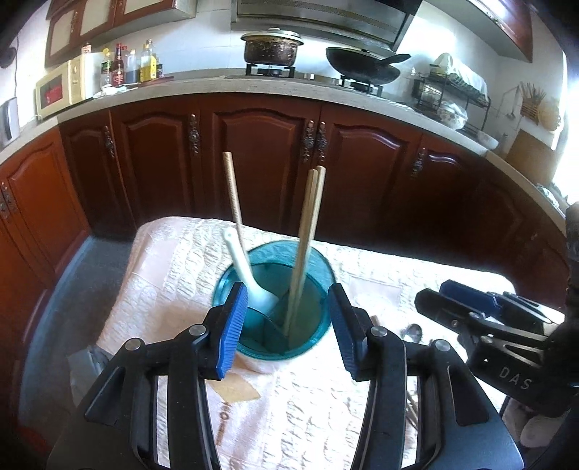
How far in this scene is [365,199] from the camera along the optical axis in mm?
848

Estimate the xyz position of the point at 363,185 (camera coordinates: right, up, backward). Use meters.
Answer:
(0.297, 0.198, -0.807)

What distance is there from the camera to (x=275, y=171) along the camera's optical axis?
77.9cm

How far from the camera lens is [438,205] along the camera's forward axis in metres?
0.854

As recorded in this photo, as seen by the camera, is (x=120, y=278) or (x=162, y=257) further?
(x=120, y=278)

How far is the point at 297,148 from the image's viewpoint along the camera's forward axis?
28.27 inches

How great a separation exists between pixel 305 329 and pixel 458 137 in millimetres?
915

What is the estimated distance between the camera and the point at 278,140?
0.701 m

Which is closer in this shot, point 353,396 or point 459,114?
point 353,396

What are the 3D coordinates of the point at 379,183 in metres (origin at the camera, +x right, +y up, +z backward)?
(0.364, 0.209, -0.798)

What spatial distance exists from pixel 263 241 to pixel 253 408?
250mm

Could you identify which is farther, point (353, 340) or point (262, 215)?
point (262, 215)

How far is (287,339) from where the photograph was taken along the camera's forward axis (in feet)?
0.744

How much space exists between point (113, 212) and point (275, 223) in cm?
82.4

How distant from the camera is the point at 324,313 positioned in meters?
0.207

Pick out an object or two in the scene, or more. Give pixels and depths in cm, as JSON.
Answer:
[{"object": "white spoon", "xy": [250, 278], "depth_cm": 23.3}, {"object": "small spoon", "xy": [413, 331], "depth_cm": 29.6}, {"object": "teal divided utensil holder", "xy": [275, 307], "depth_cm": 23.9}, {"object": "single chopstick", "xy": [232, 188], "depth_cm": 19.8}]

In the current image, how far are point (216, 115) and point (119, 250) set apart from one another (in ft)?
3.011

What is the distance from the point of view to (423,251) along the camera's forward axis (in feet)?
3.423
